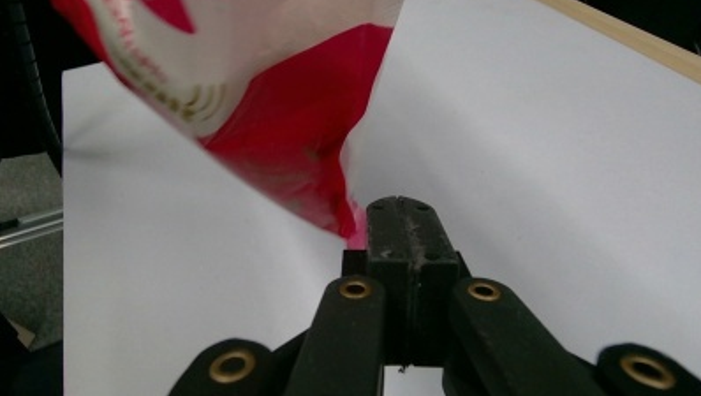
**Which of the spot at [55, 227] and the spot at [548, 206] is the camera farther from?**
the spot at [55, 227]

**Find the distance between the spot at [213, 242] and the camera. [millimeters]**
235 mm

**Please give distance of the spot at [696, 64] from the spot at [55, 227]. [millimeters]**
1402 mm

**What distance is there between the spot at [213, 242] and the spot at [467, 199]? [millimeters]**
164 mm

